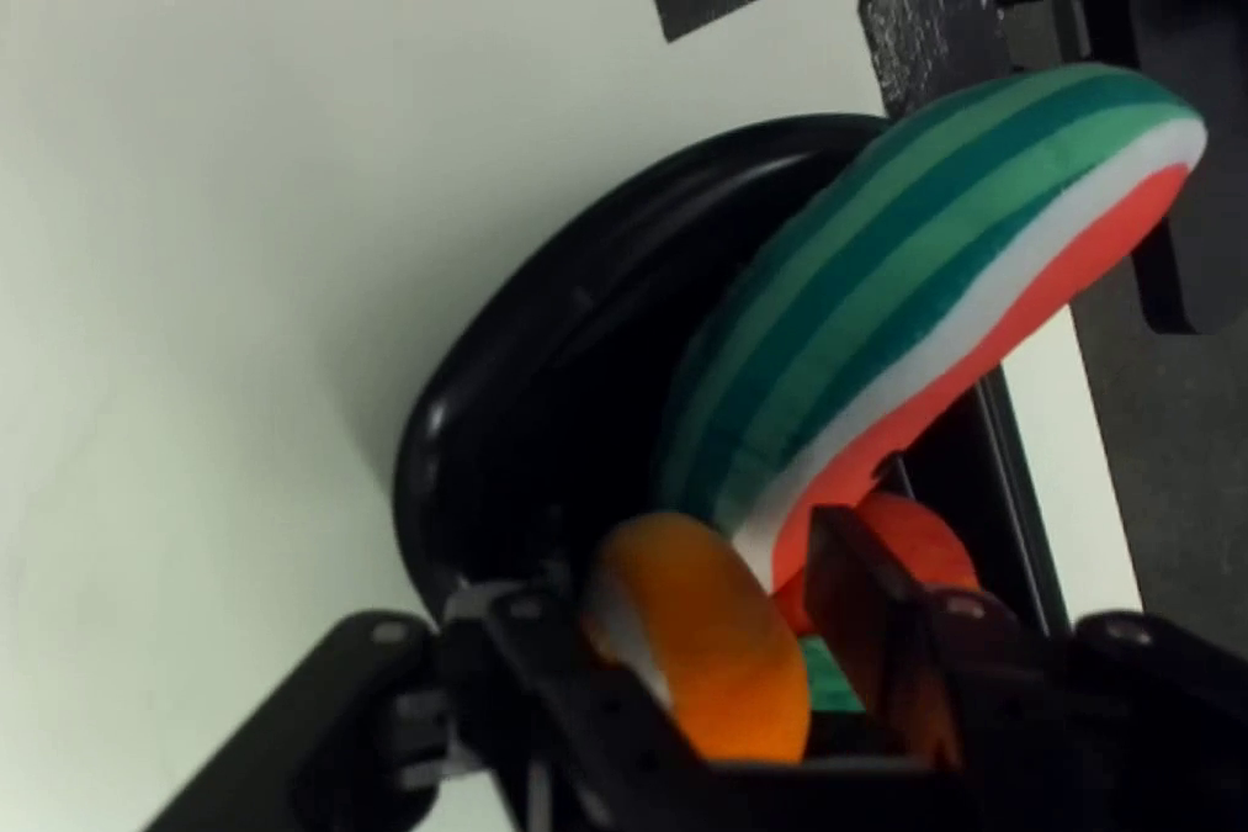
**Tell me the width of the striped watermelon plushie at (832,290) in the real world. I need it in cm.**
4.4 centimeters or so.

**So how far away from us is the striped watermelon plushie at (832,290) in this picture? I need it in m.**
It's 0.157 meters away.

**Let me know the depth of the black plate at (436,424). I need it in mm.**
That's 161 millimeters.

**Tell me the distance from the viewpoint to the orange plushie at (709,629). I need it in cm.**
Approximately 15.2 centimeters.

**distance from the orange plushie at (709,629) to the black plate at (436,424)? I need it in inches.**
Roughly 2.3 inches in a straight line.

